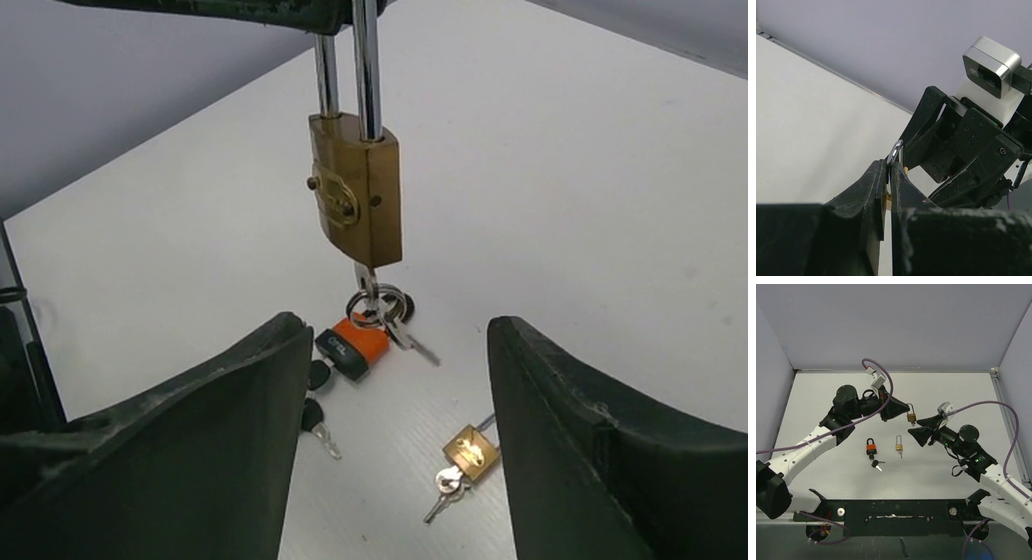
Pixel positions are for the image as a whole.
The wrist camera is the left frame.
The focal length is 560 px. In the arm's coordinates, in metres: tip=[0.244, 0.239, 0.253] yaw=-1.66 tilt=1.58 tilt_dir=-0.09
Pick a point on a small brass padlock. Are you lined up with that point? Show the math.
Small brass padlock: at (470, 453)
Spot straight below the gripper: (397, 325)
Gap right in the image ≈ -0.002 m
Gap up in the image ≈ 0.055 m (as if seen from straight overhead; perspective puts the point's pixel below the landing spot)
Image right, in the arm's axes = (cos(yaw), sin(yaw)) = (cos(-1.66), sin(-1.66)) = (-0.089, -0.996)
Image up, in the arm's axes = (-sin(yaw), cos(yaw)) = (0.996, -0.089)
Move = gap right * image right + gap up * image up = -0.002 * (-0.089, -0.996) + 0.055 * (0.996, -0.089) = (0.055, -0.003) m
Goal = tip + move = (0.244, 0.239) + (0.055, -0.003) = (0.299, 0.236) m
Length of the move = sqrt(0.055^2 + (-0.003)^2) = 0.055 m
Lined up (within 0.02 m)? 0.055 >= 0.02, so no
